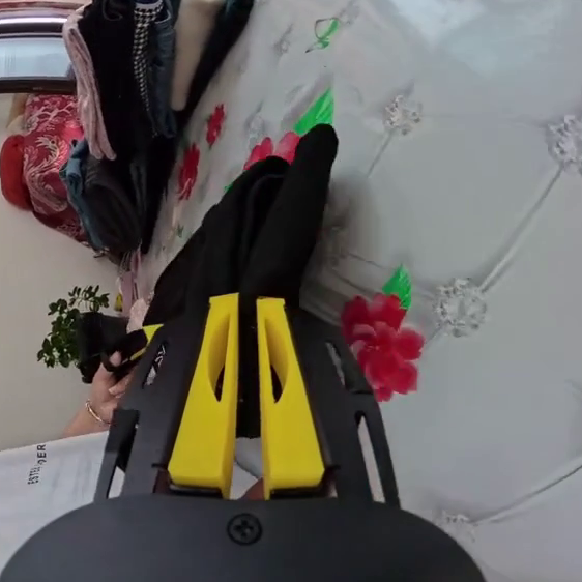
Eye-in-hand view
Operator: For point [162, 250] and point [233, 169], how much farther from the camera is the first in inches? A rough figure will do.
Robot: 23 inches
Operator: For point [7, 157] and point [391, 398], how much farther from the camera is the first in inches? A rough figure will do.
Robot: 47 inches
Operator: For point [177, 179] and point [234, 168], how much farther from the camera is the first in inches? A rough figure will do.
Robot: 16 inches
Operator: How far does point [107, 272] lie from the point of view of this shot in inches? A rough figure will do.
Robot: 93 inches
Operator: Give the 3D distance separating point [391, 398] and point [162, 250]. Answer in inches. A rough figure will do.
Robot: 47 inches
